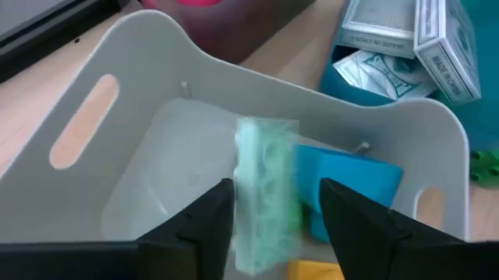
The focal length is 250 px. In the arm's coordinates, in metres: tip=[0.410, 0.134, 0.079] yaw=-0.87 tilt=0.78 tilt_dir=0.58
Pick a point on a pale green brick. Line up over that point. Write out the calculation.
Pale green brick: pixel (265, 194)
Going straight down, the gripper lands at: (274, 186)
Error right in the image ≈ -0.004 m
Error up in the image ≈ -0.003 m
Image right, in the arm's axes = (cos(yaw), sin(yaw)) = (cos(-0.87), sin(-0.87)) = (0.645, -0.764)
Image up, in the arm's axes = (-sin(yaw), cos(yaw)) = (0.764, 0.645)
Move = error right × image right + error up × image up = -0.004 × (0.645, -0.764) + (-0.003) × (0.764, 0.645) = (-0.005, 0.001) m
New position = tip + move = (0.410, 0.134) + (-0.005, 0.001) = (0.405, 0.135) m
Distance to move = √((-0.005)² + 0.001²) = 0.005 m
Lined up before moving (within 0.02 m)? 0.005 < 0.02, so yes
